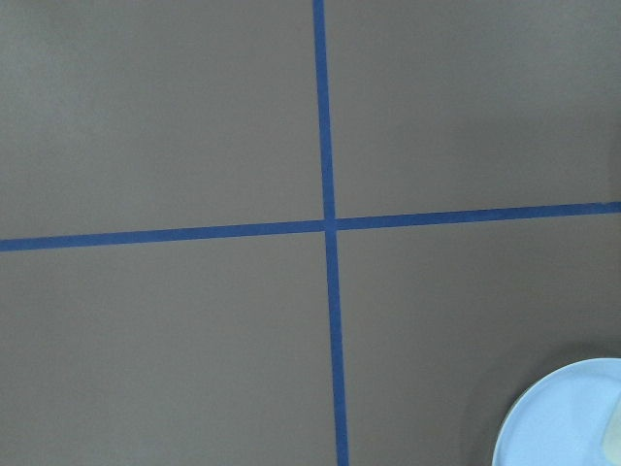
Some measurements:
The spot at pixel x=50, y=393: less than 0.28 m from camera? True or false?

False

The spot at pixel x=71, y=409 — depth?

Around 0.381 m.

depth from camera for the spot at pixel x=576, y=289

Around 0.381 m.

Is the spot at pixel x=234, y=201 less than 0.51 m away from where the picture was taken? True or false?

True

